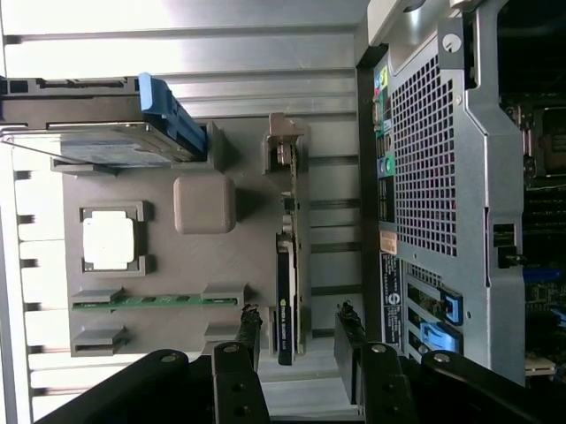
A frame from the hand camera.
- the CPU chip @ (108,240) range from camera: 0.29 metres
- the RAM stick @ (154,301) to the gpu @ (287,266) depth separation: 0.05 metres
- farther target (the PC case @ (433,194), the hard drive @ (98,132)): the PC case
